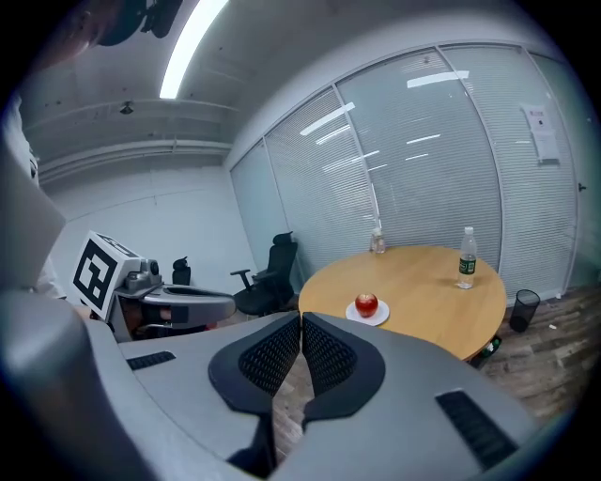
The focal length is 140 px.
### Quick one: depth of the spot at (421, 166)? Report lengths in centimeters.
81.3 centimeters

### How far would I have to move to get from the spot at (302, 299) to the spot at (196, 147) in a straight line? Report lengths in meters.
2.628 meters

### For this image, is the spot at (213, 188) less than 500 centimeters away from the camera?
Yep

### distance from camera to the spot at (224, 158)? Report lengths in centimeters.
226.6 centimeters

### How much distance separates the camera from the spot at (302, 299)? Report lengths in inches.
25.6 inches

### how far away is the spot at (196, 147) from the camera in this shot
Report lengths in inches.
66.9 inches

